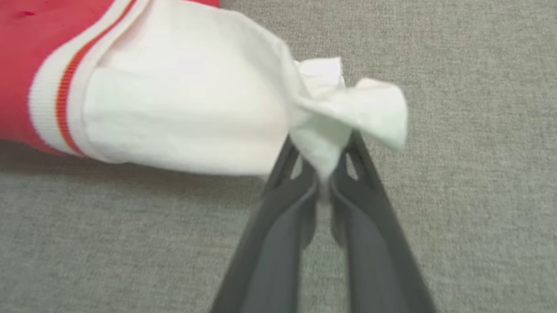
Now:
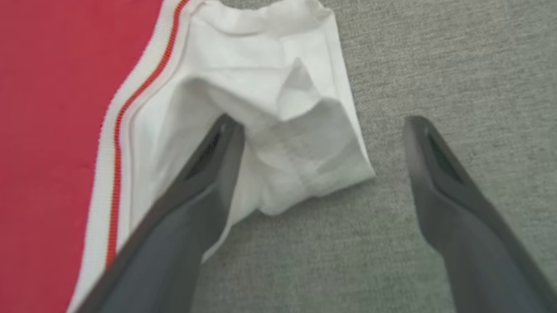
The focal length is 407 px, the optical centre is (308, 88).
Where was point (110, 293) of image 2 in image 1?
on the gripper
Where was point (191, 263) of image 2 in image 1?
on the gripper
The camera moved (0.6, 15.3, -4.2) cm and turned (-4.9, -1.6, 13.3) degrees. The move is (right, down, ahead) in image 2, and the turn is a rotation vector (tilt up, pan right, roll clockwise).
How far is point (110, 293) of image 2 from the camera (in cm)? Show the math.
Same point in image 1: it moves with the camera, so can't triangulate
Depth by eye ≈ 6.0 cm
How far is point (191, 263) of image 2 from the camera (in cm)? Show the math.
Same point in image 1: it moves with the camera, so can't triangulate
Depth by eye ≈ 7.6 cm
